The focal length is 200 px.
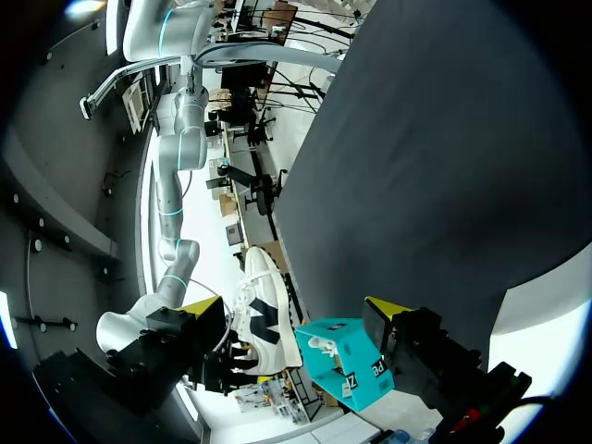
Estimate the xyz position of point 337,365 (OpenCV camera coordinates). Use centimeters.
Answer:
(21.0, 67.5, 75.7)

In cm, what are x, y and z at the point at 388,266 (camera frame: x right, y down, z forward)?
(23.8, 10.2, 44.8)

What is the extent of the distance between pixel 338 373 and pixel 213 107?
415.8cm

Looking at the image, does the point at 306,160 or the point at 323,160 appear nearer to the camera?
the point at 323,160

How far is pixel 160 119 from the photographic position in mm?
3875

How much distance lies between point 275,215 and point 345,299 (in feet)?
2.428

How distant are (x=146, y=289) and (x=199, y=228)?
1.485 m

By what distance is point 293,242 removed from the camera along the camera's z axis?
1.027m

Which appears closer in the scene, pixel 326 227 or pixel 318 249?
pixel 326 227

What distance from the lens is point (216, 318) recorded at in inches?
3.63

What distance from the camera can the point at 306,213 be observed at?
82.0 centimetres

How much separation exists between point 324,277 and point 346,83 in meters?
0.702

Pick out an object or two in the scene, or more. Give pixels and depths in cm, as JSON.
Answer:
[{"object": "sneaker", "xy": [264, 315], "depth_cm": 34.8}]

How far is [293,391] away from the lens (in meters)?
2.258

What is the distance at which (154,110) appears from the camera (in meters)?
3.347

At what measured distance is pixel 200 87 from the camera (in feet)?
1.990

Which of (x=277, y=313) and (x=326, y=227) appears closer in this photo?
(x=277, y=313)

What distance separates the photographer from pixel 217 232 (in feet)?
11.091
